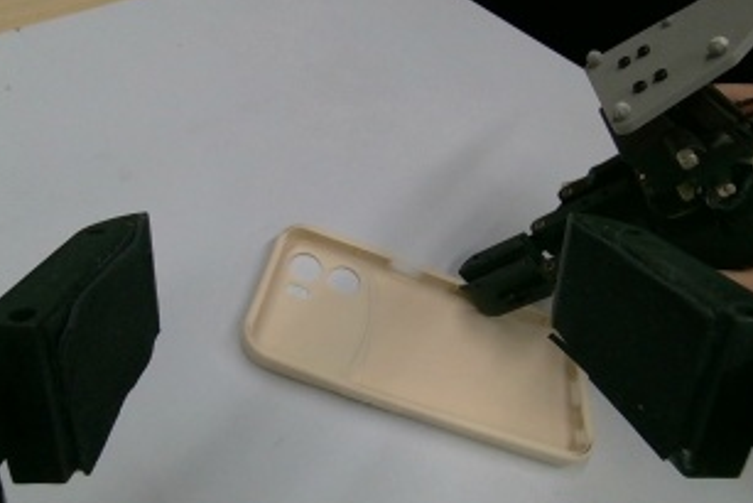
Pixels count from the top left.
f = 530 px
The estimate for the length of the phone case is 17.1 cm.
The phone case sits 26.3 cm from the camera.
